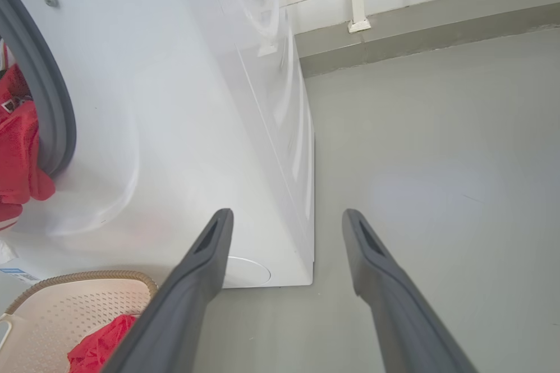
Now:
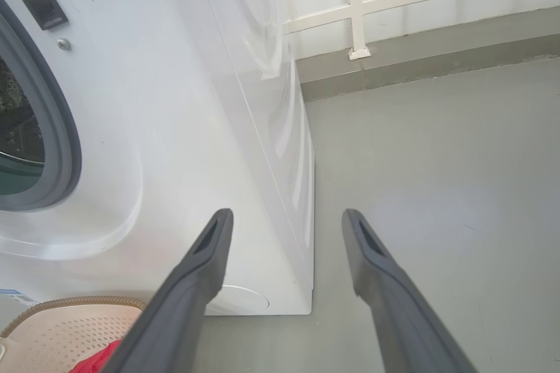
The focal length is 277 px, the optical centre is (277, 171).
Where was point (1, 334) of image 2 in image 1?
[7, 311]
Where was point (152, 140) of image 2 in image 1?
[146, 101]
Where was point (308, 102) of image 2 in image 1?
[307, 77]
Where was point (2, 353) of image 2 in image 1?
[9, 329]
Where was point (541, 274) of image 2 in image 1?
[543, 241]
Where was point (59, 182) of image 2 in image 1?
[56, 149]
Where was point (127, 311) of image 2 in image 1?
[130, 284]
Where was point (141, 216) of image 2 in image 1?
[140, 185]
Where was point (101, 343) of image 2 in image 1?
[107, 317]
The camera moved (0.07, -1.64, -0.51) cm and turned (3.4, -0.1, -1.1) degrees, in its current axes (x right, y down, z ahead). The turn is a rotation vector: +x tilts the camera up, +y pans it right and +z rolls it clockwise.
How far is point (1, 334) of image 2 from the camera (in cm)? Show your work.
Match in image 1: (7, 311)
Lens distortion: too large to triangulate
Estimated depth ≈ 37.0 cm
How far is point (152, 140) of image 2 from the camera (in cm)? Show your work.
Match in image 1: (146, 101)
Lens distortion: small
Corrected for the turn = (146, 101) rotated by (-3.4, 0.1, 1.1) degrees = (150, 116)
Disparity in y = 116 - 140 = -24 px
Pixels from centre = 116 - 171 = -55 px
Depth = (focal length * move down - pixels from centre * move ahead) / disparity = (277 * (-1.64) - (-55) * (-0.51)) / (-24) = (-454.28 - 28.05) / (-24) = -482.33 / (-24) = 20.1 cm
